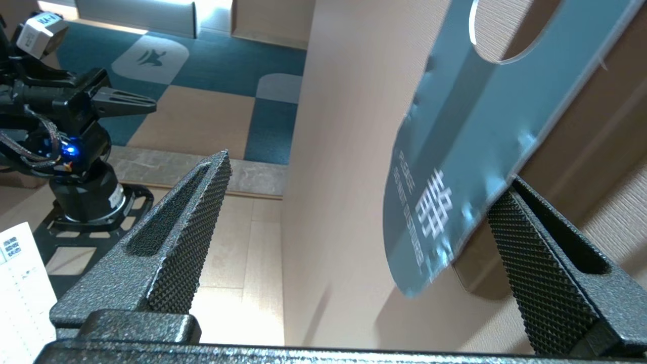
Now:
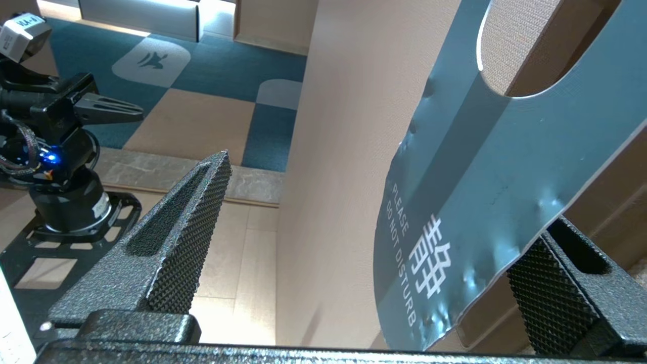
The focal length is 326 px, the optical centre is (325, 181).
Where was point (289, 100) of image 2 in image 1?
[289, 94]
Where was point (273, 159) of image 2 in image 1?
[275, 152]
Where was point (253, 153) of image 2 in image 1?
[255, 147]
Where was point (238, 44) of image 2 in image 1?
[235, 39]
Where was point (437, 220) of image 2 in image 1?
[439, 172]
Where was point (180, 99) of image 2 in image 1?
[182, 96]
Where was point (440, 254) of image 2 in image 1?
[442, 198]
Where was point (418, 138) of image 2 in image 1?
[421, 108]
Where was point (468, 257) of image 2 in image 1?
[466, 194]
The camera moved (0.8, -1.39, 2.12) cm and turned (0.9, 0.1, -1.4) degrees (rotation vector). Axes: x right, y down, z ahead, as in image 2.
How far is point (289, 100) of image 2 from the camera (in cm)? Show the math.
In image 1: (289, 94)
Lens distortion: small
Without the rotation = (289, 94) rotated by (-0.9, -0.1, 1.4) degrees = (291, 99)
Disparity in x = 291 - 289 = 2 px, too small to triangulate
Depth by eye ≈ 216.4 cm
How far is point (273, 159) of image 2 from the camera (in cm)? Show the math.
In image 1: (275, 152)
Lens distortion: small
Without the rotation = (275, 152) rotated by (-0.9, -0.1, 1.4) degrees = (275, 156)
Disparity in y = 156 - 159 = -3 px, too small to triangulate
Depth by eye ≈ 162.6 cm
